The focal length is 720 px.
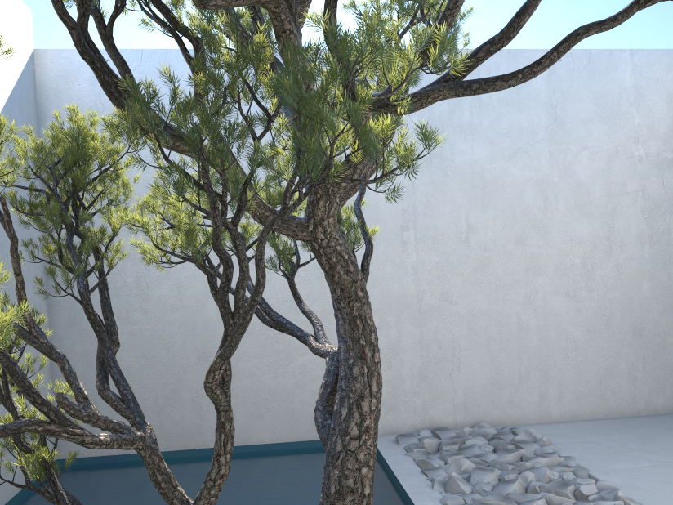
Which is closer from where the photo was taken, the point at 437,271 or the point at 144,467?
the point at 144,467

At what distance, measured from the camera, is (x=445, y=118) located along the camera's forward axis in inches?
206

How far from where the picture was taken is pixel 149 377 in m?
4.97

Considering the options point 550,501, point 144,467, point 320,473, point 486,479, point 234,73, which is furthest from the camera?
point 144,467

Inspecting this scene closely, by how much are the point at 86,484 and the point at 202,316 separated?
130 cm

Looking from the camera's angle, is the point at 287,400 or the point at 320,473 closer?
the point at 320,473

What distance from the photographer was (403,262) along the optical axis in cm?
517

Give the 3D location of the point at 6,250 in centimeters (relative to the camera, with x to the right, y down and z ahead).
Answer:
(-188, -1, 422)

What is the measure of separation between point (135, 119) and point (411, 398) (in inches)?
155

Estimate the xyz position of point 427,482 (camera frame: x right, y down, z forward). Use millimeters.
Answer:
(502, 1269, 3914)

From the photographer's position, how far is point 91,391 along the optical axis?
4.94 meters

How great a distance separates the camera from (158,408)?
16.3 feet

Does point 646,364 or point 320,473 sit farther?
point 646,364

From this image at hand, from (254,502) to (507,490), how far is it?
4.44 feet

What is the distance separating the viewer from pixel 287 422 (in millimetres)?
5056

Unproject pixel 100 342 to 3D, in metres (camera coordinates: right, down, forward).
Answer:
(-0.76, 0.29, 2.34)

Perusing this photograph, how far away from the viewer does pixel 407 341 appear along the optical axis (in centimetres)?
516

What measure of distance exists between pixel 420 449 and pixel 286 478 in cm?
88

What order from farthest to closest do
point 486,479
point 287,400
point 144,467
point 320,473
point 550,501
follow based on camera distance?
point 287,400 > point 144,467 > point 320,473 > point 486,479 > point 550,501

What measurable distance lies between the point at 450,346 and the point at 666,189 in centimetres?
203

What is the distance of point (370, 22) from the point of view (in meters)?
1.29

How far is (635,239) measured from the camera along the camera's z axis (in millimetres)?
5355

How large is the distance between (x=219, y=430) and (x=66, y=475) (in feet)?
10.1
